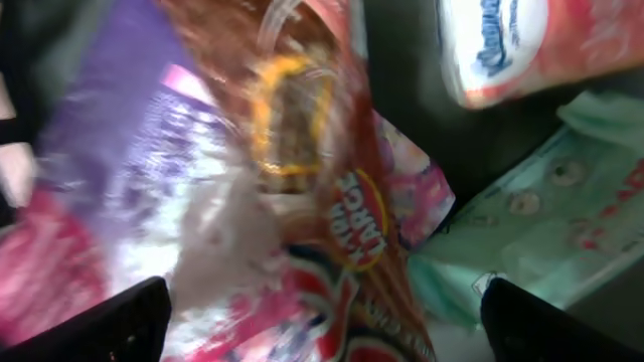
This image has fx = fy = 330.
depth of the red snack bag at pixel <342, 241> (m) ... 0.093
distance from camera to the packets at pixel <151, 181> (m) ... 0.093
the surface at <258, 73> distance to camera (m) ... 0.084
the surface at <96, 95> depth value (m) ... 0.093
the surface at <457, 215> camera distance (m) ... 0.138
spatial distance the surface at <523, 126> to the red snack bag at pixel <342, 241> (m) ... 0.096
